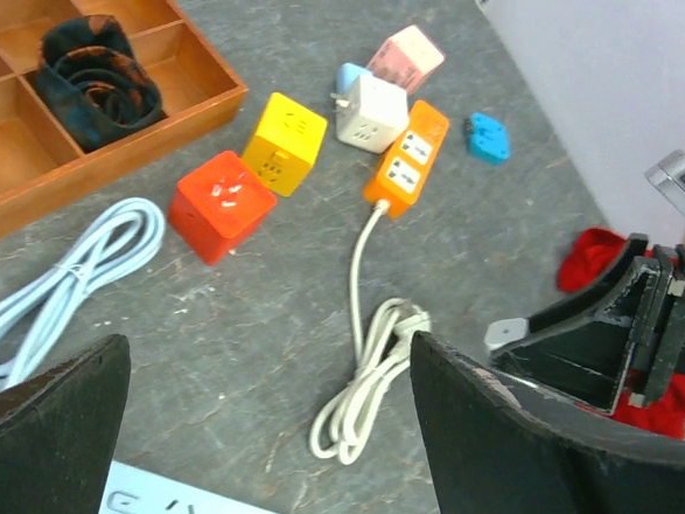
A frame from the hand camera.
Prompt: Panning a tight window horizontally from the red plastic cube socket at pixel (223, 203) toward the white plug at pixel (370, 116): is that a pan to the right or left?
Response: Right.

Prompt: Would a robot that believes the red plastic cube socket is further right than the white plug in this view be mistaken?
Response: Yes.

